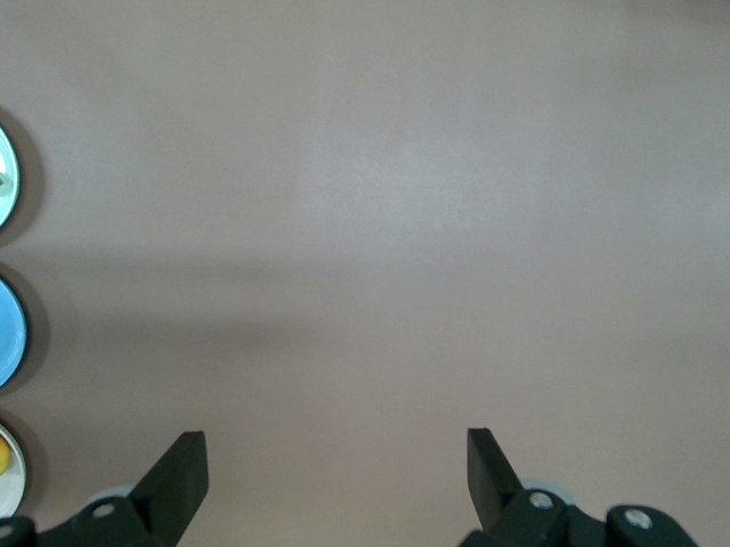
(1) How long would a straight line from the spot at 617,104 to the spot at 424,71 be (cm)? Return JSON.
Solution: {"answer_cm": 27.4}
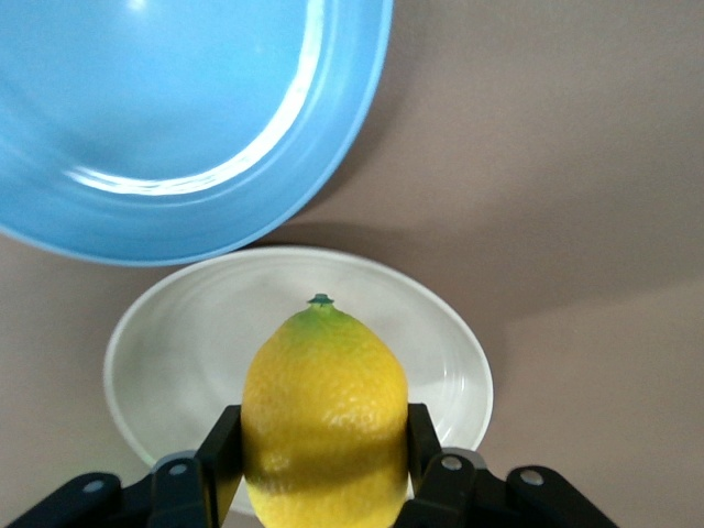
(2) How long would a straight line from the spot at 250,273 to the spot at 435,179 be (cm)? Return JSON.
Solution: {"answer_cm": 9.2}
